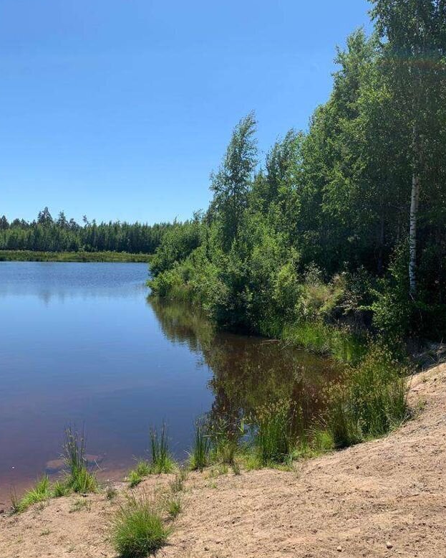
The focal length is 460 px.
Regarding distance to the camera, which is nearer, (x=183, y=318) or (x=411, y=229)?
(x=411, y=229)

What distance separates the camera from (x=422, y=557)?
404 cm

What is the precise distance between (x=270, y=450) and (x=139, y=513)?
3.34m

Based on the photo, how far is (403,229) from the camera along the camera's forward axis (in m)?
20.8

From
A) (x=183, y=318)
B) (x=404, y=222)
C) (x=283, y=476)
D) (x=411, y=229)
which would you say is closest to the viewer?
(x=283, y=476)

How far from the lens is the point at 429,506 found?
15.8ft

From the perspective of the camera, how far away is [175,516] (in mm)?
5675

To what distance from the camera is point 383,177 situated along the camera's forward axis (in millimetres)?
18220

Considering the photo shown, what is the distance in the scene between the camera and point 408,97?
1566cm

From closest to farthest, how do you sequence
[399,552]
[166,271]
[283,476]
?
[399,552], [283,476], [166,271]

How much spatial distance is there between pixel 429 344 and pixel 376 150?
7.34 m

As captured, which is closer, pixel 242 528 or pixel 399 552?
pixel 399 552

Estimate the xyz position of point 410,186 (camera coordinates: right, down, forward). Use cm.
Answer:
(716, -351, 1779)

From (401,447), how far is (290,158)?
35.9 metres

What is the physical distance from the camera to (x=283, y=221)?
1171 inches

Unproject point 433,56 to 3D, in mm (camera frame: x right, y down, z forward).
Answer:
(6762, -7144, 15006)

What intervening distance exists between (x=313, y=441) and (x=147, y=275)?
6886cm

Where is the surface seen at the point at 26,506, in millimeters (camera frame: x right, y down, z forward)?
(-2955, 3411, 6898)

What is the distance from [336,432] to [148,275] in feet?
222

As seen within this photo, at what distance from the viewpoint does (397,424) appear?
8098mm

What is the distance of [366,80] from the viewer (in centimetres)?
1980

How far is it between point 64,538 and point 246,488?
2410mm

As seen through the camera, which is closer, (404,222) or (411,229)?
(411,229)
